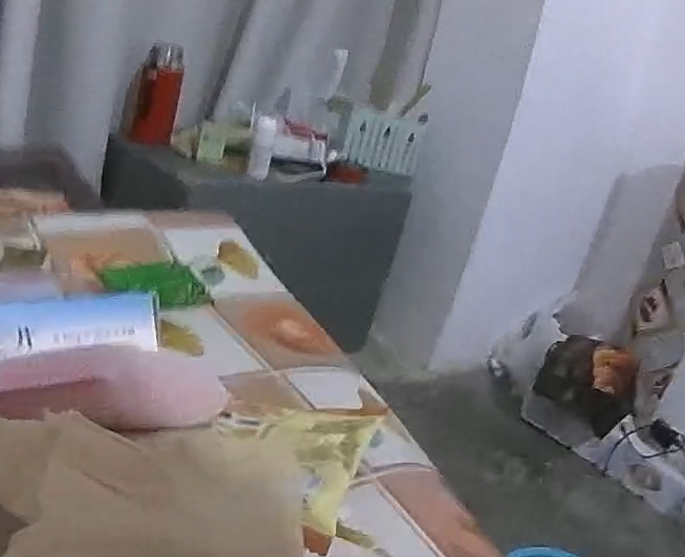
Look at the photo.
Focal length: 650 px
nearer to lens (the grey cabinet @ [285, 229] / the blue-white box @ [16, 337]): the blue-white box
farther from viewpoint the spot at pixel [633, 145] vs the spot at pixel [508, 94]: the spot at pixel [633, 145]
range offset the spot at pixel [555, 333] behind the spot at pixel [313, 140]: 0.36m
